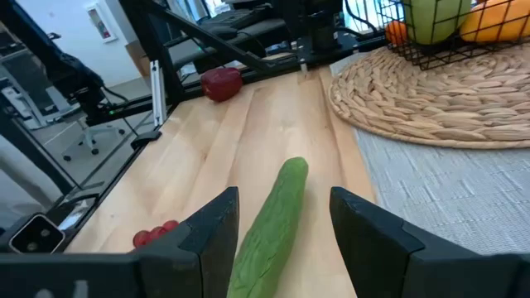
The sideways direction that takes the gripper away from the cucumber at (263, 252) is right.
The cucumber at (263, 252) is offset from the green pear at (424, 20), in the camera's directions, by 20.9 cm left, 24.4 cm down and 15.0 cm back.
